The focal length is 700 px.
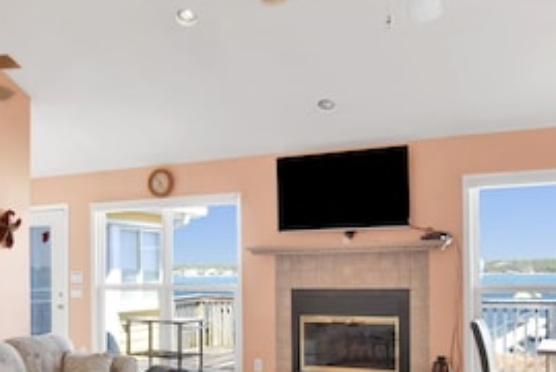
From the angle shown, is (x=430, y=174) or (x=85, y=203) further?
(x=85, y=203)

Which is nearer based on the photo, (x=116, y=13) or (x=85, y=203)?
(x=116, y=13)

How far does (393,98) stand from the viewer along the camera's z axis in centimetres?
616

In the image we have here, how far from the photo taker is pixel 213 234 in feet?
24.9

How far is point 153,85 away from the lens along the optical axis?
21.0ft

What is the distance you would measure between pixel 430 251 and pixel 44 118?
4.04 m

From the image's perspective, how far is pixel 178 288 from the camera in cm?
776

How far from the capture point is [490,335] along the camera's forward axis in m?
6.34

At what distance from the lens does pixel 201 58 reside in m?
6.00

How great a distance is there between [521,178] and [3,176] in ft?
15.5

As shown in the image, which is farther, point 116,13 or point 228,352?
point 228,352

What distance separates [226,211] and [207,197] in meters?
0.29

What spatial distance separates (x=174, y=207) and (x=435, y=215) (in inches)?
110

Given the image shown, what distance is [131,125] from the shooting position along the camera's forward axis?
277 inches

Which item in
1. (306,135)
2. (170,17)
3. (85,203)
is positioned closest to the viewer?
(170,17)

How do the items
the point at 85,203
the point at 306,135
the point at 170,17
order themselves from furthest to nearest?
the point at 85,203 > the point at 306,135 > the point at 170,17

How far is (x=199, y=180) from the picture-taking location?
7450mm

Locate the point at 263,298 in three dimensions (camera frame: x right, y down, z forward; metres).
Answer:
(-0.16, 1.15, 7.04)

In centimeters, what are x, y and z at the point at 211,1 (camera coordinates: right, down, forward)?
(-52, -136, 543)

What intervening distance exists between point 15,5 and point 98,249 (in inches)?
121

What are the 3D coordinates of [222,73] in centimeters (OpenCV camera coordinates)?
(-50, -94, 612)

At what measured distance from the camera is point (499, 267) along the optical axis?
6328mm

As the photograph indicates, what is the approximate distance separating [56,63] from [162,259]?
256cm
